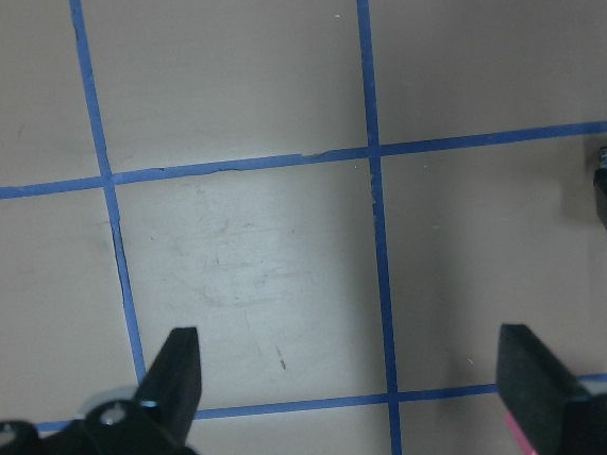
camera-to-point at 520,399 distance ... 12.8 cm.
the point at 387,304 depth estimate ... 46.3 cm.
the point at 448,52 / the point at 357,392 distance ... 32.2 cm.
camera-to-point at 113,174 distance ... 44.4 cm.
the point at 448,52 z-depth ... 41.2 cm.
the point at 520,399 ↔ the point at 558,259 distance ... 36.6 cm.
the point at 202,308 depth estimate ... 47.0 cm.
